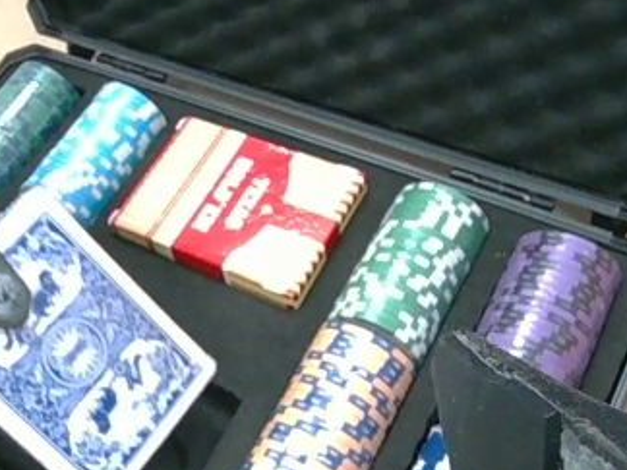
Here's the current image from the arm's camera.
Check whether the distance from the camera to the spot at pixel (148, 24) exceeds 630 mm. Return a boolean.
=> False
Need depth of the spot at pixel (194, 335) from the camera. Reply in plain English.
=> It's about 329 mm away.
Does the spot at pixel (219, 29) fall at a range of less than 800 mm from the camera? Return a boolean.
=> True
